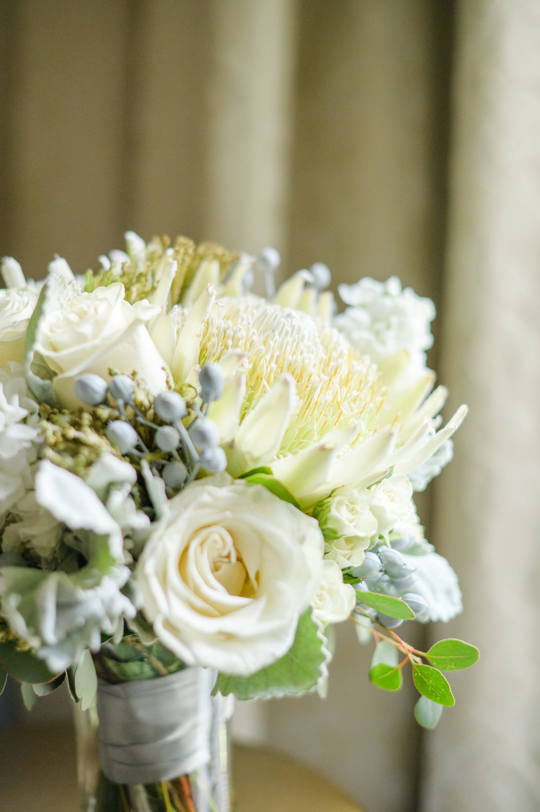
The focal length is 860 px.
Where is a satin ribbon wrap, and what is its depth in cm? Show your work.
Pixel: (155, 726)
Edge pixels: (100, 763), (215, 679)
Size in the image = √((215 − 100)² + (763 − 679)²) = 142 px
Actual size ≈ 6.2 cm
Distance = focal length × actual size / size in the image = 860 × 6.2 / 142 = 37.5 cm
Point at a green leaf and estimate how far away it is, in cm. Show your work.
Pixel: (30, 345)
Edge pixels: (40, 402), (45, 283)
Size in the image = √((45 − 40)² + (402 − 283)²) = 119 px
Actual size ≈ 4.4 cm
Distance = focal length × actual size / size in the image = 860 × 4.4 / 119 = 31.8 cm
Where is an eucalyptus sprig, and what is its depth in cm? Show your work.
Pixel: (413, 657)
Edge pixels: (358, 592), (452, 704)
Size in the image = √((452 − 358)² + (704 − 592)²) = 146 px
Actual size ≈ 5.9 cm
Distance = focal length × actual size / size in the image = 860 × 5.9 / 146 = 34.8 cm
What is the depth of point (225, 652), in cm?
28.4
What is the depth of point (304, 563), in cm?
29.2
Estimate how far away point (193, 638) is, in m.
0.284
